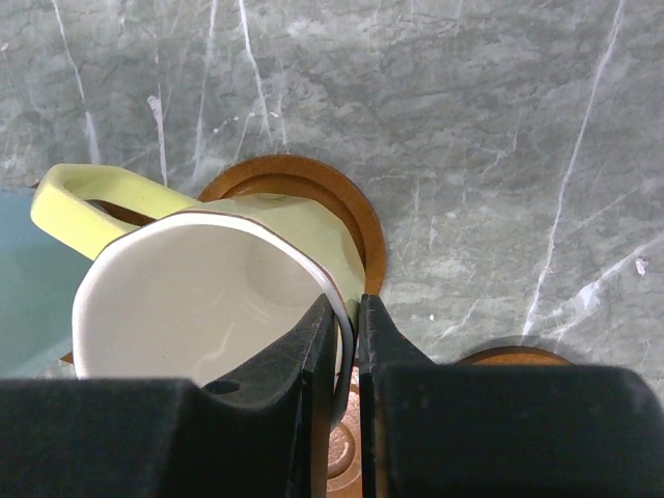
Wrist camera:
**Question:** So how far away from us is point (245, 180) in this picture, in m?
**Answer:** 0.239 m or so.

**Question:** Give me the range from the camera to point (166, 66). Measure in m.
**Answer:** Somewhere near 0.247 m.

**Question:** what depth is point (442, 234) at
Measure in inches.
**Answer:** 9.4 in or so.

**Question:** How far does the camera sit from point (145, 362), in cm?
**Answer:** Depth: 15.2 cm.

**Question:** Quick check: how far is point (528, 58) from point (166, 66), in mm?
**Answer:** Somewhere around 190 mm.

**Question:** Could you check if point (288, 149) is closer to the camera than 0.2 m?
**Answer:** no

